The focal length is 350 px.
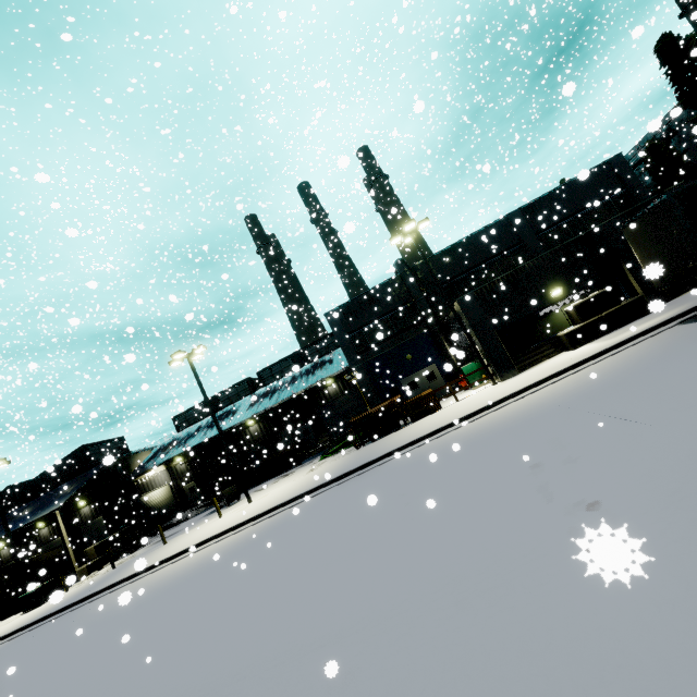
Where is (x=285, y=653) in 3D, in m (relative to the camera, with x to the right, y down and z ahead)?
(-0.90, 4.41, 5.03)

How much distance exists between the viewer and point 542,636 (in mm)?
3316

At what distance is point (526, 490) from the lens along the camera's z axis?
20.4 ft

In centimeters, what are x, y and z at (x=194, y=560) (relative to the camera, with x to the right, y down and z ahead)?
(-625, 859, 1413)

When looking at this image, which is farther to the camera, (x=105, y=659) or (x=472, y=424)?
(x=472, y=424)

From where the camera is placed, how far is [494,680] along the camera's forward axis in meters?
3.12

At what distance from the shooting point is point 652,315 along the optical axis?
15.7 m

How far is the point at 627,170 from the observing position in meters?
25.3

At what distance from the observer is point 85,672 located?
8117 millimetres

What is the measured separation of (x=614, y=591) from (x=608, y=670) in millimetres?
860

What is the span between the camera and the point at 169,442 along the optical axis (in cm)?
3697

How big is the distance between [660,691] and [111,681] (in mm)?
9335

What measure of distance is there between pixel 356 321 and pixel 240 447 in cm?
1953

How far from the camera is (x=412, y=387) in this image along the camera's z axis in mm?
27203

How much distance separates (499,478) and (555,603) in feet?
12.7

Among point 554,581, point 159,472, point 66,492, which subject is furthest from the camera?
point 159,472

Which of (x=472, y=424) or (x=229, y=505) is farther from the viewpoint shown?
(x=229, y=505)

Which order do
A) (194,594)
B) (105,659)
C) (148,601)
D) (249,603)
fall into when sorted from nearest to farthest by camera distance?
1. (249,603)
2. (105,659)
3. (194,594)
4. (148,601)

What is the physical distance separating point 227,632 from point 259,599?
2.79 ft

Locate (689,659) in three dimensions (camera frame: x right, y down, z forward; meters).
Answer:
(2.50, 2.28, 2.55)

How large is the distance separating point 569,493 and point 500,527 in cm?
120

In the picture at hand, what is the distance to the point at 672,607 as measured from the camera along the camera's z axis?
2.98 m

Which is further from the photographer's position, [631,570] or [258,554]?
[258,554]
